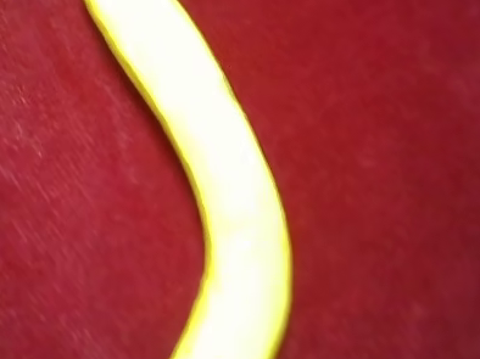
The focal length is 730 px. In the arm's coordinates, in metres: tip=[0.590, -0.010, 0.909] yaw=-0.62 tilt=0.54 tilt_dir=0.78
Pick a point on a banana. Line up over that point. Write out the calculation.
Banana: at (222, 357)
Where the gripper would land: (165, 244)
Error right in the image ≈ 0.019 m
Error up in the image ≈ -0.038 m
Image right, in the arm's axes = (cos(yaw), sin(yaw)) = (cos(-0.62), sin(-0.62)) = (0.814, -0.581)
Image up, in the arm's axes = (-sin(yaw), cos(yaw)) = (0.581, 0.814)
Move = error right × image right + error up × image up = 0.019 × (0.814, -0.581) + (-0.038) × (0.581, 0.814) = (-0.007, -0.042) m
Goal = tip + move = (0.590, -0.010) + (-0.007, -0.042) = (0.583, -0.052) m
Distance to move = √((-0.007)² + (-0.042)²) = 0.043 m
Lined up before moving (within 0.02 m)? 0.043 ≥ 0.02, so no
